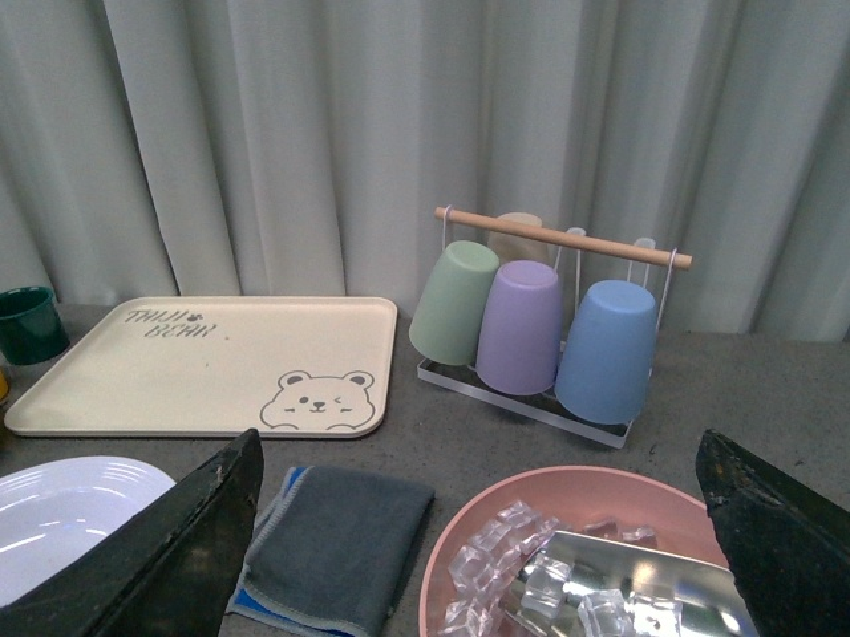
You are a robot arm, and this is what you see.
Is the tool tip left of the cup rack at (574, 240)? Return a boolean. true
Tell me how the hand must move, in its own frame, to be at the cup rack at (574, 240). 5.3 inches right / 4.6 inches down / 16.1 inches forward
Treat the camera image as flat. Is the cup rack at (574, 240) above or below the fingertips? above
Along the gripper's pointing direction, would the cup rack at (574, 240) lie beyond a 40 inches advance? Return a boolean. false
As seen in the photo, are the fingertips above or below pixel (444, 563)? above
